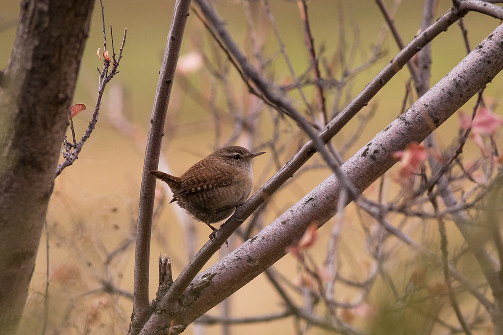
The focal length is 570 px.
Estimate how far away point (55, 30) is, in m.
0.272
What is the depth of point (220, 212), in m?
0.494
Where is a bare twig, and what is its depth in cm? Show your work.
Position in the image: (92, 123)
Opposite edges: (56, 176), (125, 30)
Apparent size = sqrt((125 - 56)**2 + (176 - 30)**2) = 161 px
Real size ~ 10.1 cm
Distance = focal length * real size / apparent size = 570 * 10.1 / 161 = 35.8 cm
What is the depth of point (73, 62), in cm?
27.9
